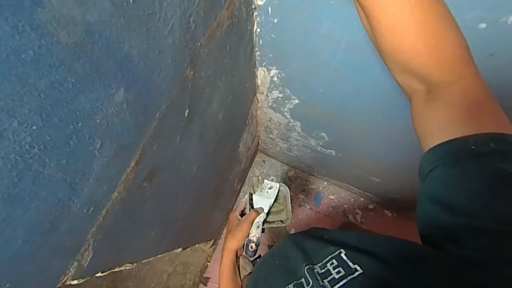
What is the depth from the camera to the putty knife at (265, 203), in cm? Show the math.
Edges: (269, 180), (244, 255)
True span across the view ~ 19.8 cm
Span in the image = sqrt((269 - 244)**2 + (255 - 180)**2) = 79 px
Focal length ~ 240 px
Depth = focal length * true span / span in the image = 240 * 19.8 / 79 = 60.2 cm
